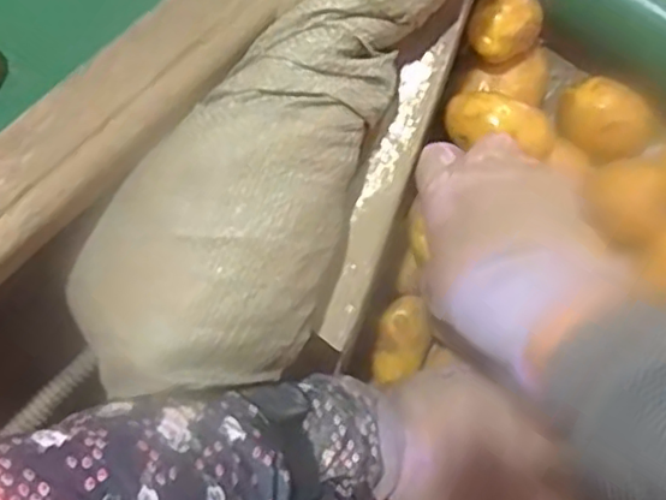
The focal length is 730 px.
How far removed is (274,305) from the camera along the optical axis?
0.34 meters

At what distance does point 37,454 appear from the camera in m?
0.26

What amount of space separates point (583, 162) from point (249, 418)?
0.835ft

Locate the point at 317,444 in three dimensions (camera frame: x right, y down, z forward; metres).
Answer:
(-0.007, 0.093, 0.359)

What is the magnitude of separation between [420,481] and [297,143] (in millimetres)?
199

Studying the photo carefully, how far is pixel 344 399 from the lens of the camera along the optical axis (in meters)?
0.39

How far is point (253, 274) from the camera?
1.074 ft

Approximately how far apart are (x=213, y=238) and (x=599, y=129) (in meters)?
0.25

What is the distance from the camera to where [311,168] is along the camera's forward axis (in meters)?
0.33

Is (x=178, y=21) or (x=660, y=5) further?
(x=660, y=5)

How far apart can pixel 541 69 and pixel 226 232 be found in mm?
245

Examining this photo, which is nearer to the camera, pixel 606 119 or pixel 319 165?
pixel 319 165

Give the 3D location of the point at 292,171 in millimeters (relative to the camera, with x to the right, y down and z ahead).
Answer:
(-18, -36, 329)

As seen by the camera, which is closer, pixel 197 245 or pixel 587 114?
pixel 197 245

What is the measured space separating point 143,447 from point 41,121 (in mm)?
151

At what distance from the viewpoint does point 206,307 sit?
32.4 cm

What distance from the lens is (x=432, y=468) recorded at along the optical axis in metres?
0.41

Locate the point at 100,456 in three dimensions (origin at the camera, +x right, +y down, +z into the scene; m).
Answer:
(-0.086, 0.076, 0.274)

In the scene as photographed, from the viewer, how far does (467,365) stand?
431 mm

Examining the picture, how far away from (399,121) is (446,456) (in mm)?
183

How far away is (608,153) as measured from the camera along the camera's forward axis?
0.44 meters
